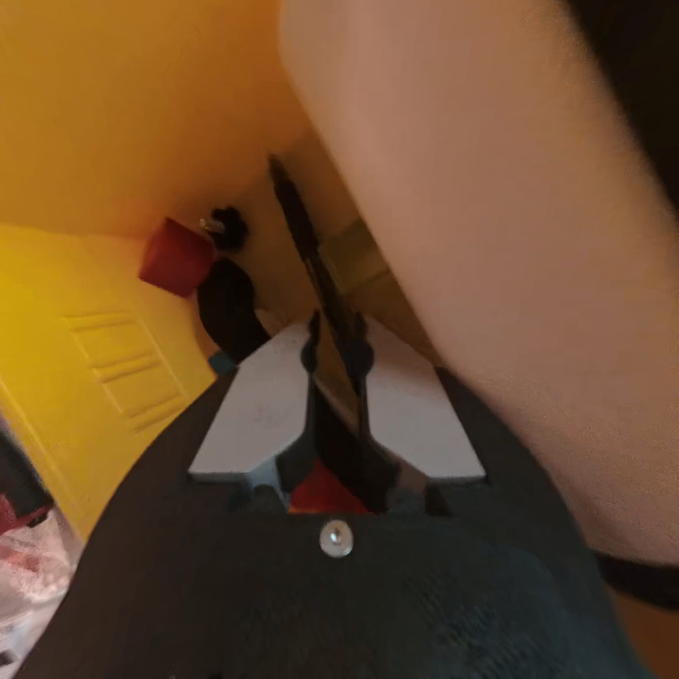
What depth would a depth sensor at the camera report for point (537, 429) (meters)? A rough figure will do. -> Roughly 0.08m
Compute the depth of point (656, 626) in camera coordinates. Use meters. A rough figure will do. -> Roughly 0.12m
What's the distance from my viewpoint to point (498, 207) (meters)? A rough figure will do. -> Roughly 0.07m
I want to know how far point (566, 34) is from the camera. Use meters. A rough figure will do. -> Roughly 0.07m
Depth to point (250, 339), please. Use meters. A rough figure will do. -> Roughly 0.15m
I'm checking: point (170, 319) further than 0.28m from the camera? Reply YES or NO. -> NO
